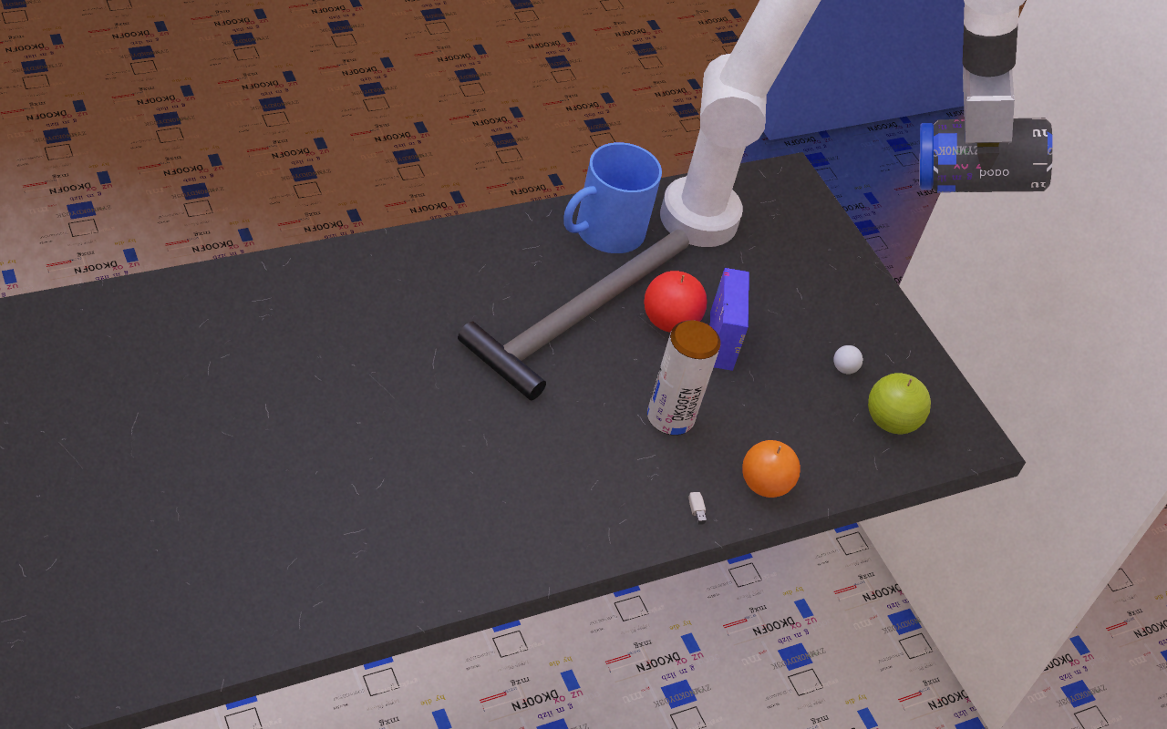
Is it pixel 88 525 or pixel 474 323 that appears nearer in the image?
pixel 88 525

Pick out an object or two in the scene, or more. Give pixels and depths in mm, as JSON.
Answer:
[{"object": "ball", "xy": [848, 359], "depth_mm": 1794}, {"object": "plug", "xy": [697, 507], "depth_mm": 1644}]

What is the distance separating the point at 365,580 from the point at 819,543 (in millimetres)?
1266

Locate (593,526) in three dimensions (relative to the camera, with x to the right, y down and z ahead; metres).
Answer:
(0.011, 0.165, 1.620)

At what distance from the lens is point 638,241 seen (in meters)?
1.890

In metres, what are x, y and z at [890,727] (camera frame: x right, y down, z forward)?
(0.470, 0.556, 2.434)

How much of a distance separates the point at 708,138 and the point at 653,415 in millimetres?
331

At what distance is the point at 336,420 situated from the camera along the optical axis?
1656mm

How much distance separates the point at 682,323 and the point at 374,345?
0.343 metres

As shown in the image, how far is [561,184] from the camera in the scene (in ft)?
10.240

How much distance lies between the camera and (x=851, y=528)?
2675 mm

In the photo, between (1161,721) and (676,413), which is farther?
(1161,721)

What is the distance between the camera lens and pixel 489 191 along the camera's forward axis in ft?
10.086

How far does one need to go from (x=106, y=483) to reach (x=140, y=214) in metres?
1.423

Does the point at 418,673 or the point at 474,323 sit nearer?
the point at 474,323

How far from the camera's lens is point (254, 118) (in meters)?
3.105

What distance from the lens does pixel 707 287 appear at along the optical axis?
1.873m

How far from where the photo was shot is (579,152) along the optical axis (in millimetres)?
3192
